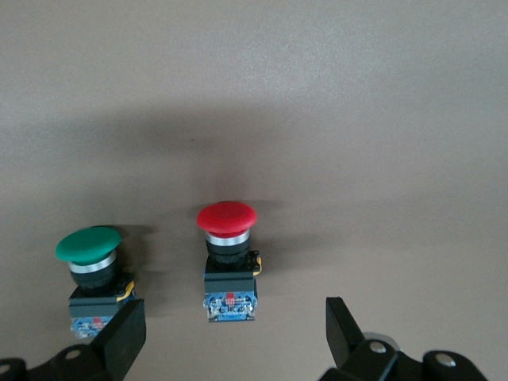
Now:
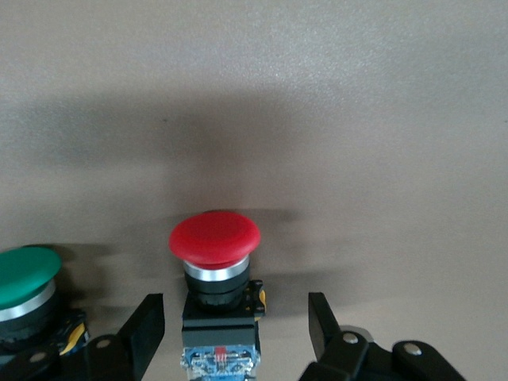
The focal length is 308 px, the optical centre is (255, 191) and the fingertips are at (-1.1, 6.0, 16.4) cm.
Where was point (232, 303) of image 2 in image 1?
[238, 263]
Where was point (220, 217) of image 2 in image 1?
[229, 205]
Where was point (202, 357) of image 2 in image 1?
[217, 301]
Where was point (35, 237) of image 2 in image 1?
[101, 220]
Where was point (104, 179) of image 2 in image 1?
[149, 179]
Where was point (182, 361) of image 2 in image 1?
[204, 304]
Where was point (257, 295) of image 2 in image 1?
[255, 259]
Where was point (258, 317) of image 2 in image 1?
[256, 272]
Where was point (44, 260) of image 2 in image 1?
[110, 235]
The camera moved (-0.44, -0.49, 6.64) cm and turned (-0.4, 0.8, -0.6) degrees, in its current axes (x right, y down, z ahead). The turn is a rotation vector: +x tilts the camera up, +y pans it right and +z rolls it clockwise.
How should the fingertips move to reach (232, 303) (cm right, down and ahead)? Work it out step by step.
In image 1: (238, 263)
Lens distortion: small
Without the rotation = (238, 263) rotated by (0.4, -0.8, 0.6) degrees = (233, 261)
Shift in y = 261 - 303 = -42 px
Pixels from centre = 261 - 191 = 70 px
Depth = (focal length * move down - pixels from centre * move ahead) / shift = (308 * (-0.49) - 70 * 6.64) / (-42) = (-150.92 - 464.8) / (-42) = -615.72 / (-42) = 14.7 cm
Right of the camera = (x - centre x) * depth / focal length = (232 - 255) * 14.7 / 308 = -1.1 cm
Down from the camera = (y - centre y) * depth / focal length = (303 - 191) * 14.7 / 308 = 5.3 cm
From the fingertips = (right, down, depth) - fingertips = (-1.1, 5.3, 14.7) - (-1.1, 6.0, 16.4) = (0.0, -0.7, -1.7) cm
Between the fingers? yes
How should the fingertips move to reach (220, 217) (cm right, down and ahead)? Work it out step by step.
In image 1: (229, 205)
Lens distortion: small, but the point shifts too little to triangulate reliably
Depth ≈ 14.6 cm
Right of the camera = (x - centre x) * depth / focal length = (220 - 255) * 14.6 / 308 = -1.7 cm
Down from the camera = (y - centre y) * depth / focal length = (217 - 191) * 14.6 / 308 = 1.2 cm
From the fingertips = (right, down, depth) - fingertips = (-1.7, 1.2, 14.6) - (-1.1, 6.0, 16.4) = (-0.6, -4.8, -1.8) cm
Between the fingers? no
